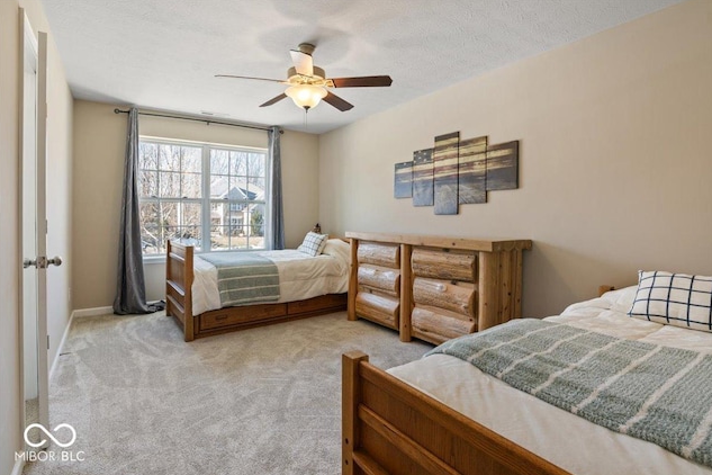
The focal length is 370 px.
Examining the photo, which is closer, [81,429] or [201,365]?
[81,429]

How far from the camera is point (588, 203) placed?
8.65 feet

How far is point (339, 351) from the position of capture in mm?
3119

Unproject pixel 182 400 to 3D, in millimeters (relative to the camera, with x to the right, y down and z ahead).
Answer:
(-1077, 1011, 2277)

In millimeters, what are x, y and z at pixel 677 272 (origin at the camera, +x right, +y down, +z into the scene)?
(1956, 215, 2220)

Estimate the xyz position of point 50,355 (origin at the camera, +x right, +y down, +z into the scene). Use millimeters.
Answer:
(-2160, 830, 2585)

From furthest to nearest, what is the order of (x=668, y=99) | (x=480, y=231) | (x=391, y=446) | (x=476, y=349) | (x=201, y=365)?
(x=480, y=231), (x=201, y=365), (x=668, y=99), (x=476, y=349), (x=391, y=446)

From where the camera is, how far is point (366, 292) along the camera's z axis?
13.0 ft

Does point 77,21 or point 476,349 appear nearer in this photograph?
point 476,349

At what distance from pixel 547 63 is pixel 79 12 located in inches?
132

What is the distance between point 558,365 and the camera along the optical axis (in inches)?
49.4

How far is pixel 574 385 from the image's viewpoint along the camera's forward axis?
1106 mm

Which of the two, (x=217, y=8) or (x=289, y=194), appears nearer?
(x=217, y=8)

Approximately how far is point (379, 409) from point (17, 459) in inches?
65.3

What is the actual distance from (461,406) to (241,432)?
4.52 ft

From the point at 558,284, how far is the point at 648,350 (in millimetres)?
1499

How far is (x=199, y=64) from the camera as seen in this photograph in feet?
10.4

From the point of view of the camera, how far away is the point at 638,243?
7.85 feet

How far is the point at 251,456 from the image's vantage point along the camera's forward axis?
1.75 meters

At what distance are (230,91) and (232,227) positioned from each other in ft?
6.85

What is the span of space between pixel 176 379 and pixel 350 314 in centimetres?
193

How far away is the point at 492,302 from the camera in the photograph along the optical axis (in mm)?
2759

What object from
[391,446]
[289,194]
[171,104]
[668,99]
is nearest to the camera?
[391,446]
